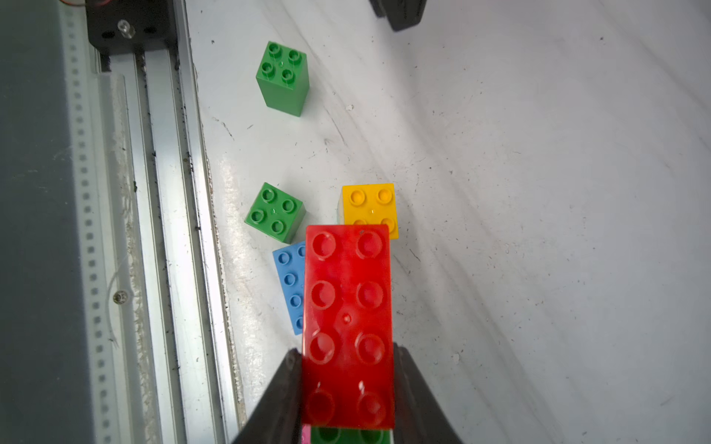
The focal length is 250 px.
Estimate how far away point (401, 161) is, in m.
0.24
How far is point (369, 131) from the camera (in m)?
0.24
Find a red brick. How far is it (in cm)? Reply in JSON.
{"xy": [348, 299], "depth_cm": 8.7}
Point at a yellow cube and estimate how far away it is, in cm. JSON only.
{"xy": [369, 206], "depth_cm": 15.1}
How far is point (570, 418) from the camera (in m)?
0.22
